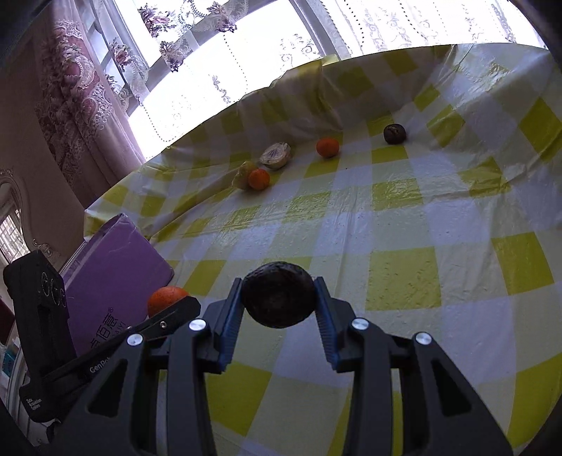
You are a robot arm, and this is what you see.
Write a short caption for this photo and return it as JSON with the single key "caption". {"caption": "A black robot gripper above a checked tablecloth with several round fruits scattered across it"}
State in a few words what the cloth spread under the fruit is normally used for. covering and protecting a table
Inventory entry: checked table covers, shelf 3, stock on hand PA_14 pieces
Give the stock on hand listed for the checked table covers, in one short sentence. The stock on hand is PA_14 pieces.
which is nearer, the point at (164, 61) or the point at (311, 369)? the point at (311, 369)
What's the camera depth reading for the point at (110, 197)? 42 cm
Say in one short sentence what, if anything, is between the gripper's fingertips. A dark, round object that looks like a fruit is between the fingertips.
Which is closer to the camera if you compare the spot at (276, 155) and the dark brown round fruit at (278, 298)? the dark brown round fruit
